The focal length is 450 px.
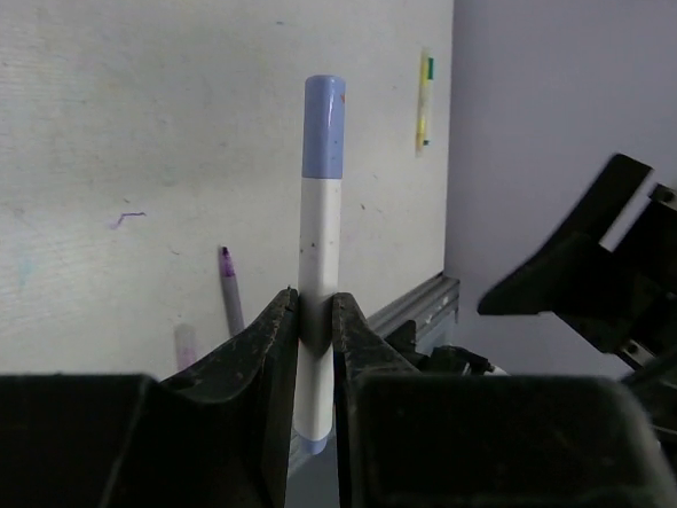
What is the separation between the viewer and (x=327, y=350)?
0.484 ft

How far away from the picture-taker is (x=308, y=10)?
431 millimetres

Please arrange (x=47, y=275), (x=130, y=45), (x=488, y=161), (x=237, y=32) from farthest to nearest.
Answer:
(x=488, y=161) > (x=237, y=32) > (x=130, y=45) > (x=47, y=275)

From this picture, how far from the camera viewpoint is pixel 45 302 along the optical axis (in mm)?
273

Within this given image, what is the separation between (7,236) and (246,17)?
0.816ft

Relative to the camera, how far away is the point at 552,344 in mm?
800

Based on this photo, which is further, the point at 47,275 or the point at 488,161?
the point at 488,161

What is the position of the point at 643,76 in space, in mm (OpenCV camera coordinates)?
(430, -250, 631)

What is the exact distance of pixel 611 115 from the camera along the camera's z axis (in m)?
0.664

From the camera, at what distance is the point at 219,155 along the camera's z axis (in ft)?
1.207

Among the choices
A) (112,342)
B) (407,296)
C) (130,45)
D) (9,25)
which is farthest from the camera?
(407,296)

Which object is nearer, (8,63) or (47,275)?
(8,63)

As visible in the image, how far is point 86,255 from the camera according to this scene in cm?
29.0

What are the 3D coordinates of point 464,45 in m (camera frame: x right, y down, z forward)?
(0.211, -0.349, 0.749)

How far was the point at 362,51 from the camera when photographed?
515mm

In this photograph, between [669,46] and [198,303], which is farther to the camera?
[669,46]

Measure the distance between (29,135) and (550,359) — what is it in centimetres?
83.0

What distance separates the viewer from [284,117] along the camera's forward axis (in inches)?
16.72

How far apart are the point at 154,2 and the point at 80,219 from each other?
156 mm

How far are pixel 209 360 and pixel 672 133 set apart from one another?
75.8 cm

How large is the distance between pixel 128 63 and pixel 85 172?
0.079 m

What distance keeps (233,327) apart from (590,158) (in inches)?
23.68

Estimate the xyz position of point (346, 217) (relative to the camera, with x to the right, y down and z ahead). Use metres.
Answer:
(0.009, -0.044, 0.536)
